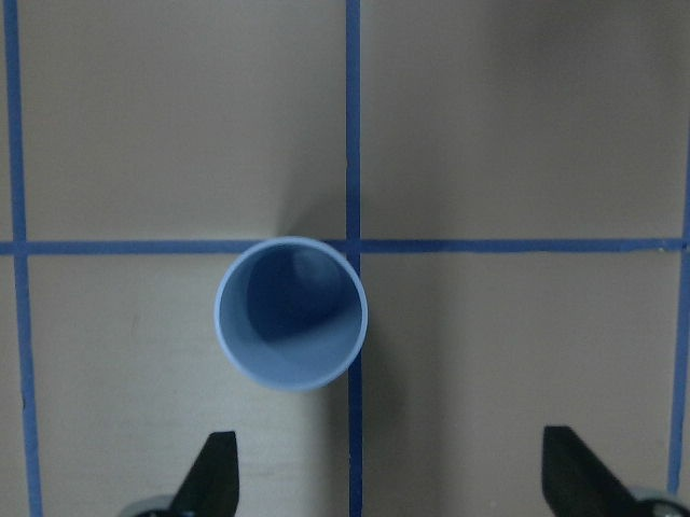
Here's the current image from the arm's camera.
Depth reading at point (x=663, y=194) (cm)? Number only.
=> 37.6
Depth reading at point (x=460, y=78) (cm)? Number only.
=> 36.5
Depth reading at point (x=30, y=448) (cm)? Number only.
=> 39.1
Depth reading at point (x=185, y=414) (cm)? Number only.
=> 39.1
Depth reading at point (x=502, y=221) (cm)? Number only.
=> 37.8
